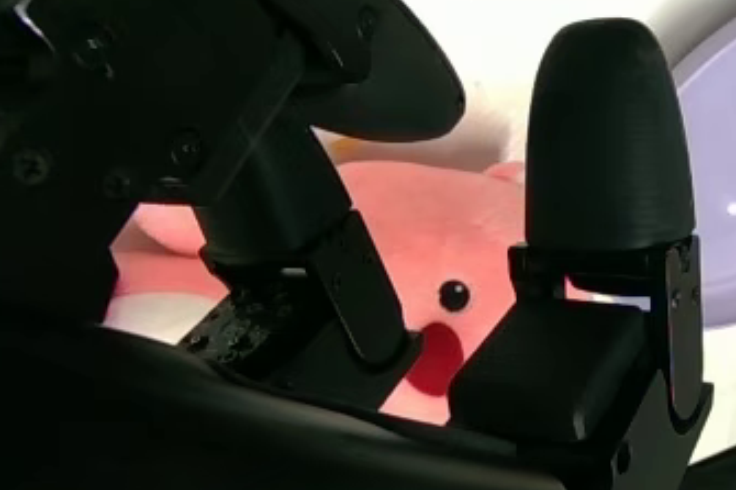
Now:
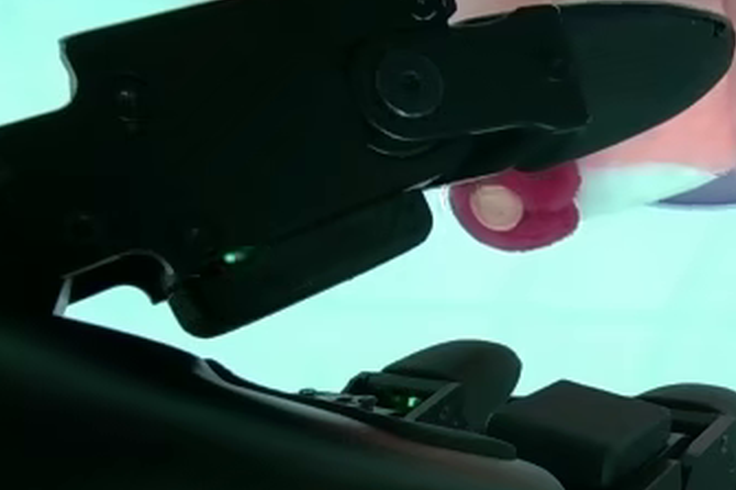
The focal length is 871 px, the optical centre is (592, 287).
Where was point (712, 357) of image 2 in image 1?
out of view
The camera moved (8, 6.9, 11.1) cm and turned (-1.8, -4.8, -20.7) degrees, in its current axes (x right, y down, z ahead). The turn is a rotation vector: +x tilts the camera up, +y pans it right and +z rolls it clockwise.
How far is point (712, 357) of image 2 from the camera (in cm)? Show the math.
In image 1: out of view, so can't triangulate
Depth: about 48.1 cm
